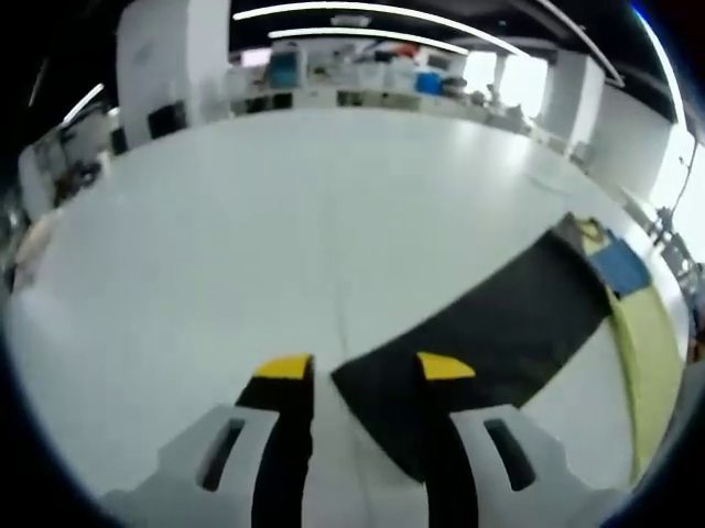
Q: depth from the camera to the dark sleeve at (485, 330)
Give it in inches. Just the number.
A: 5.9
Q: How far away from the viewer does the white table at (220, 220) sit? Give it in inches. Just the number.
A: 8.7
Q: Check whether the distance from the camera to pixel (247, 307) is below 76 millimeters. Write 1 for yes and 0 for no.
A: 0
